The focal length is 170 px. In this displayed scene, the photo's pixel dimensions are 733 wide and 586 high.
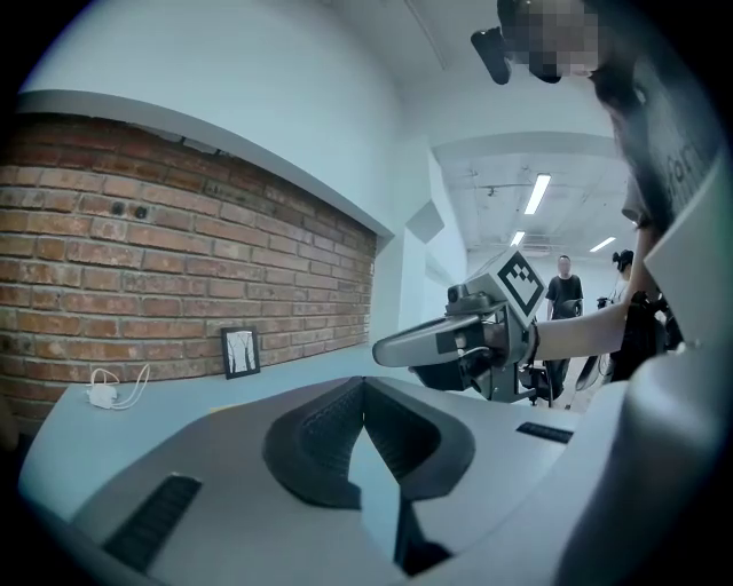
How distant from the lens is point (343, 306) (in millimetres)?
872

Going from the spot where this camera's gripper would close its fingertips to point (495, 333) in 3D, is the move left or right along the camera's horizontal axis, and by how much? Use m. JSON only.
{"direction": "right", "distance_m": 0.116}

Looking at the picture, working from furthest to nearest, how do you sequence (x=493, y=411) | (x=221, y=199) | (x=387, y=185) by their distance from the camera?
(x=387, y=185) → (x=221, y=199) → (x=493, y=411)

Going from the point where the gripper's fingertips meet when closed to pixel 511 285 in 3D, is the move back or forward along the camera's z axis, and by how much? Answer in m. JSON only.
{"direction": "forward", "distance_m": 0.024}

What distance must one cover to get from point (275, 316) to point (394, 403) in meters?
0.607

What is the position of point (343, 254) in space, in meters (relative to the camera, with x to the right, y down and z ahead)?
(-0.105, -0.186, 0.850)

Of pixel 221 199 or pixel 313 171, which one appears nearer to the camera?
pixel 221 199

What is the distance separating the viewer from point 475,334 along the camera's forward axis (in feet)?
0.488

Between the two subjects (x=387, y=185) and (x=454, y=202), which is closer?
(x=387, y=185)

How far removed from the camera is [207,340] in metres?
0.395

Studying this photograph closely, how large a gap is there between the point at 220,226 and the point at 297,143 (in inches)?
14.01

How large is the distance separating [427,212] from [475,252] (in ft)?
14.850

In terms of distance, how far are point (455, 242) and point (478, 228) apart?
152.6cm

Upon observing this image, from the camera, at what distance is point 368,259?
3.373ft

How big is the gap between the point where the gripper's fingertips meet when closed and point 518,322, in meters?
0.137

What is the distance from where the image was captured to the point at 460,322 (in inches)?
5.77

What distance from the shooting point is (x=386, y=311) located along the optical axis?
1012 millimetres

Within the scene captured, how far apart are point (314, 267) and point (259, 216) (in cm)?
29.2

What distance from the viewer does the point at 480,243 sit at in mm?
4329

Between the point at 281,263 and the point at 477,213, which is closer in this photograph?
the point at 281,263

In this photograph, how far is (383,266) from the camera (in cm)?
104.5

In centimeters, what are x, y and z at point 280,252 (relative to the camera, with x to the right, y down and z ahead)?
(-30.4, -14.3, 58.3)

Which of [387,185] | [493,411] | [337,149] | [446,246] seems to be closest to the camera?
[493,411]

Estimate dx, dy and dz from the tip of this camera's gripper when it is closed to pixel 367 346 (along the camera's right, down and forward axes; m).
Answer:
(0.009, 0.263, 0.865)

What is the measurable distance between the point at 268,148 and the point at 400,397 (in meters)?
0.617

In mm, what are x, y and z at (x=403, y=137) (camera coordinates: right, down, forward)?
(288, -1120, 995)

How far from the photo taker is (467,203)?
2.911 meters
